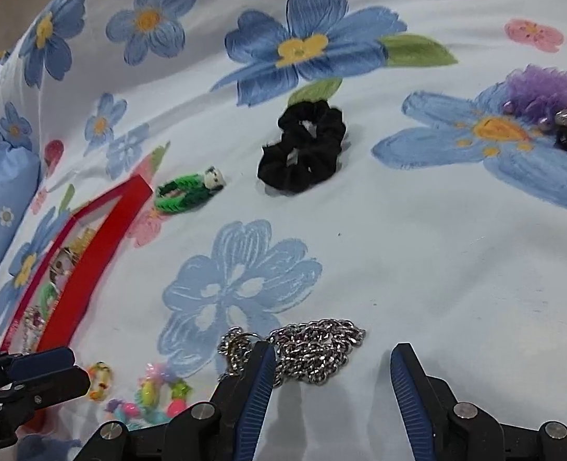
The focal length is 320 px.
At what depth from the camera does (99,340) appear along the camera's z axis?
0.693 feet

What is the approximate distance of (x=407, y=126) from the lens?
0.214 m

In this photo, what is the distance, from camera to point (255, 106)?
0.340 meters

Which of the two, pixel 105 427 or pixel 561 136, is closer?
pixel 105 427

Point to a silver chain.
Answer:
(309, 350)

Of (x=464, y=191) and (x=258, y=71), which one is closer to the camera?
(x=464, y=191)

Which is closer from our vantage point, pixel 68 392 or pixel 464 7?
pixel 68 392

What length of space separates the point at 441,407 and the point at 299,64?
382 millimetres

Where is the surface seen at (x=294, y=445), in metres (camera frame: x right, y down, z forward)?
(0.002, 0.082, 0.104)

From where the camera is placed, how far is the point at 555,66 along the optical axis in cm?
21.1

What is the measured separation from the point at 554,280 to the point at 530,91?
15.1cm

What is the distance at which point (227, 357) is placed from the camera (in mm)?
154

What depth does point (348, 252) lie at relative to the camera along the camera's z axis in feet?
0.528

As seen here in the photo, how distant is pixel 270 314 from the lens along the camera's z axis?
158 millimetres

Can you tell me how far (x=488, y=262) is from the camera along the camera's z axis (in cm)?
12.0

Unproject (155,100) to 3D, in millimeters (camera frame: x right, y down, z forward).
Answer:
(-230, -231, 503)

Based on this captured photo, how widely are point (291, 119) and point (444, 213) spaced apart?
14.4 cm

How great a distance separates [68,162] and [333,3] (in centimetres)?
62.0
